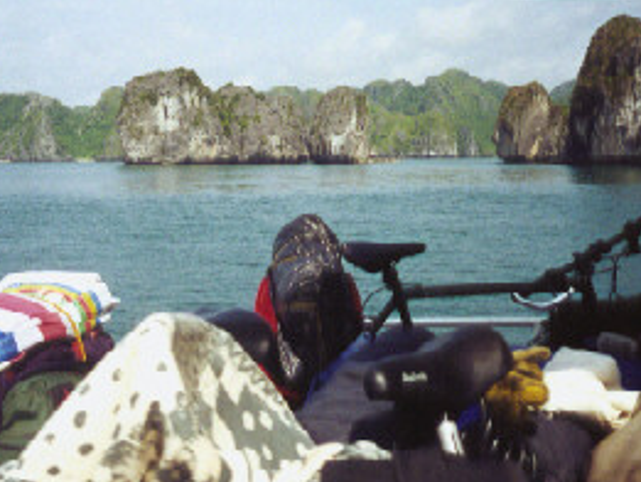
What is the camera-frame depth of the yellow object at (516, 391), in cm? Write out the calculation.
Edge pixels: (547, 347), (500, 423)
Physical size across the view ≈ 31.8 cm
Apparent size = sqrt((547 - 500)^2 + (423 - 347)^2) = 89 px
Focal length ≈ 850 px
Distance from the camera = focal length * physical size / apparent size = 850 * 31.8 / 89 = 303.7 cm
